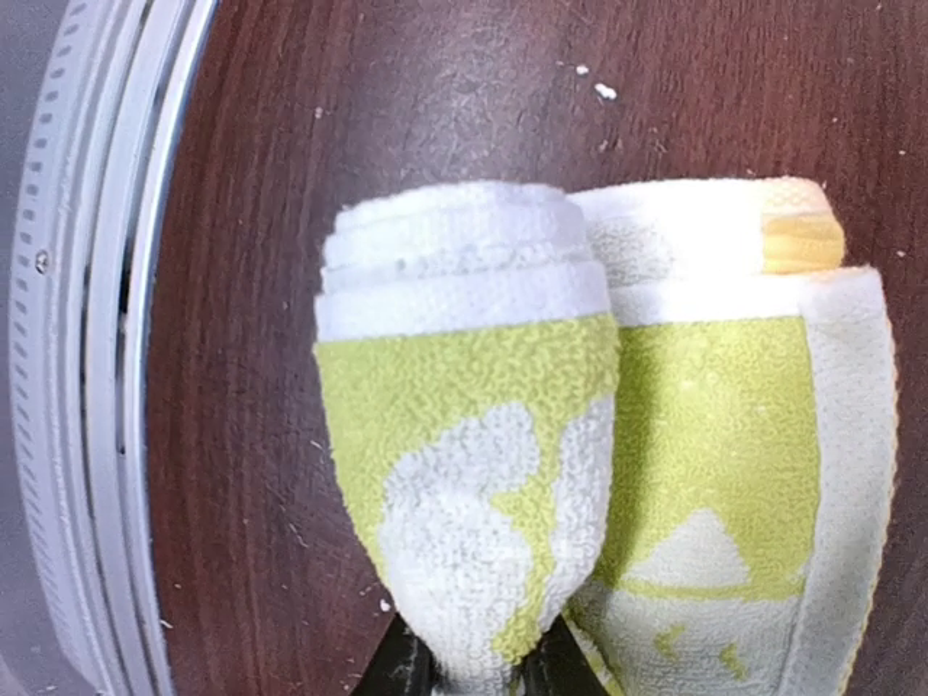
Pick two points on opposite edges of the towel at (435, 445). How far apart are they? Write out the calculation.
Physical size ≈ 3.9 cm
Endpoints: (337, 463), (613, 415)
Apparent size = √((613 − 337)² + (463 − 415)²) = 280 px
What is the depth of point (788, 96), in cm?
7.9
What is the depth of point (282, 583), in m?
0.132
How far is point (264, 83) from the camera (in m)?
0.116
